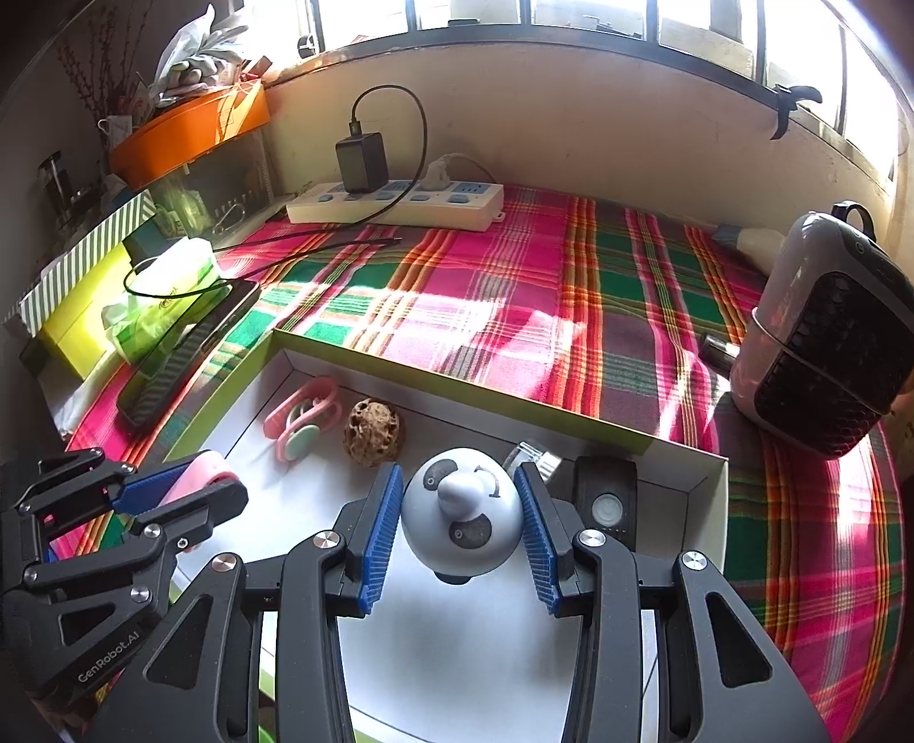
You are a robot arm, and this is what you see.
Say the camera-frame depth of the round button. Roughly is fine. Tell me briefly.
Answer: Somewhere near 12 centimeters.
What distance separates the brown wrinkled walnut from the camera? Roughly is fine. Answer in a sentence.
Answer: It's roughly 14 centimeters from the lens.
